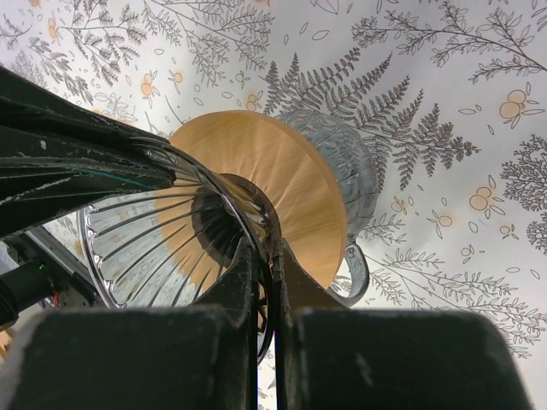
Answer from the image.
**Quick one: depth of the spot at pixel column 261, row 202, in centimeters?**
I'd say 16.4 cm.

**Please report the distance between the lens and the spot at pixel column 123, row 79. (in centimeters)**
That's 33.0 cm.

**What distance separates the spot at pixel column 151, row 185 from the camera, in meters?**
The spot at pixel column 151, row 185 sits about 0.150 m away.

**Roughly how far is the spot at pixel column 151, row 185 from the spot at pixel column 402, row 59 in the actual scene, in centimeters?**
It comes to 17.4 cm.

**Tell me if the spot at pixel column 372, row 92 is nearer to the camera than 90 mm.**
no

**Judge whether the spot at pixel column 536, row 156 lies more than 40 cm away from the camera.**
no

